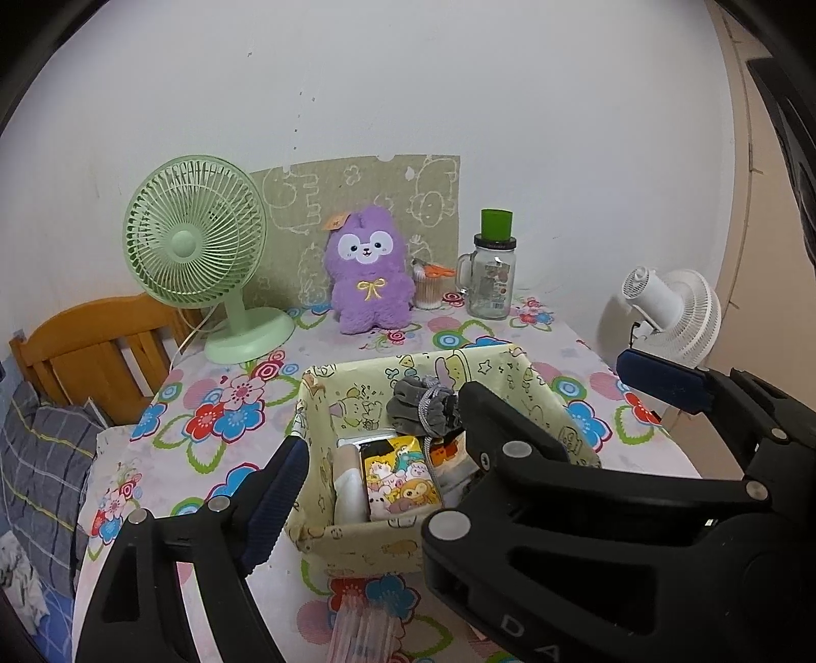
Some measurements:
Suppose this photo were printed on window glass so it reads correctly from indoors. Seen from outdoors, is the white fan located at x=678, y=305 to the right or left of the green lid?
(A) right
(B) left
=> (B)
If a divider were set up midway between the green fan located at x=197, y=217 and the purple plush, which compartment would the purple plush end up in, from the camera's view: right or left?
(A) right
(B) left
=> (A)
With only the camera's flash as light, would the purple plush receive less flash light than the green fan located at x=197, y=217?
(A) no
(B) yes
=> (B)
In a horizontally flipped copy of this photo, which side of the green lid would the green fan located at x=197, y=217 be on: left or right?
(A) left
(B) right
=> (B)
Within the frame, could more equal-width items be lined up side by side to the right of the white fan located at x=678, y=305 than to its left?
(A) yes
(B) no
=> (B)
